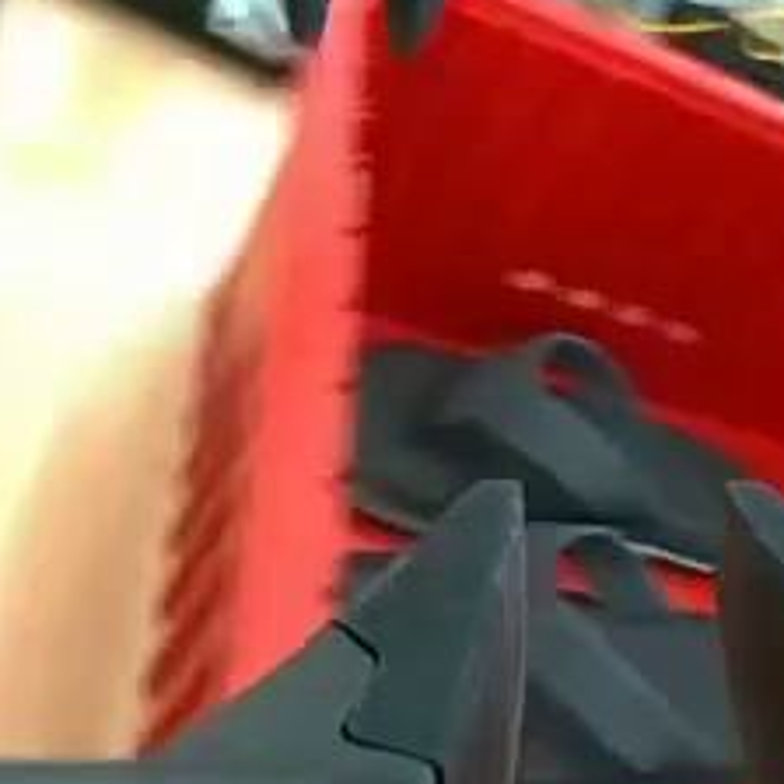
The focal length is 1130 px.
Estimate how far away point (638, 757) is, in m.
0.470
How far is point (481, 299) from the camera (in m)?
0.611
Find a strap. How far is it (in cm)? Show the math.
Location: (558, 432)
Edges: (484, 362), (654, 497)
Apparent span = sqrt((654 - 484)^2 + (497 - 362)^2) = 217 px
Actual span: about 10.8 cm
Distance from the camera = focal length * actual span / apparent span = 1130 * 10.8 / 217 = 56.2 cm
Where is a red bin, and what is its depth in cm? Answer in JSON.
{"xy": [544, 183], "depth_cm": 55.4}
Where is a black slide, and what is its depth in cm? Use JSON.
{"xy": [628, 747], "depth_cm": 46.6}
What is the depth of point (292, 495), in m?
0.271
